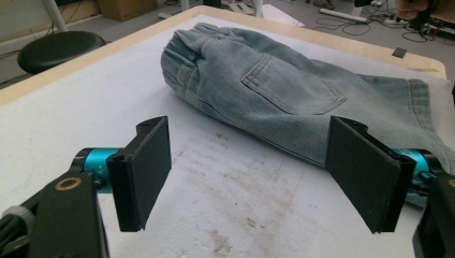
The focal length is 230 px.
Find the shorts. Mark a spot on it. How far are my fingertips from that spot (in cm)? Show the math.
Where the fingertips would meet: pixel (247, 144), depth ~ 11.4 cm
Shorts: pixel (268, 91), depth ~ 25.0 cm
Ahead = object depth - fingertip depth = 25.0 - 11.4 = 13.6 cm
Right of the fingertips ~ 3.5 cm
Down from the fingertips ~ -4.7 cm
Total distance = sqrt(ahead**2 + right**2 + down**2) = sqrt(13.6**2 + 3.5**2 + (-4.7)**2) = 14.8 cm
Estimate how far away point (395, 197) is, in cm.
7.1
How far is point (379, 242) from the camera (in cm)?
18.9
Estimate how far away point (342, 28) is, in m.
2.26
